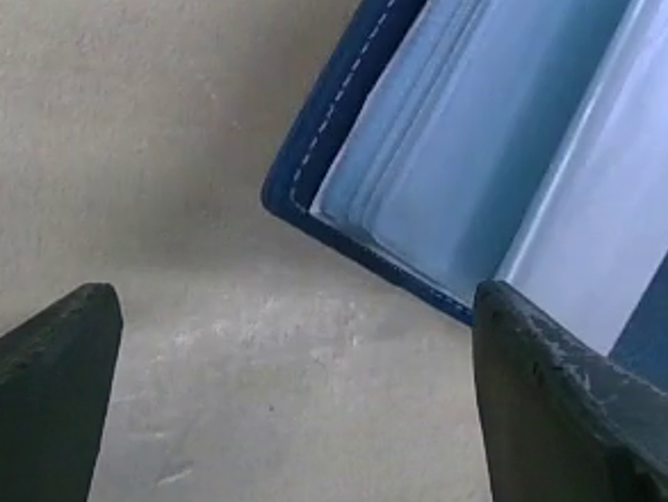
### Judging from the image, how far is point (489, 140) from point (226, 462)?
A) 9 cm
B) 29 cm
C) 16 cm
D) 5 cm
A

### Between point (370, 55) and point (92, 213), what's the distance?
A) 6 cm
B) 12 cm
A

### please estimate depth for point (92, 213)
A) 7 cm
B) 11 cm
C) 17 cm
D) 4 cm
C

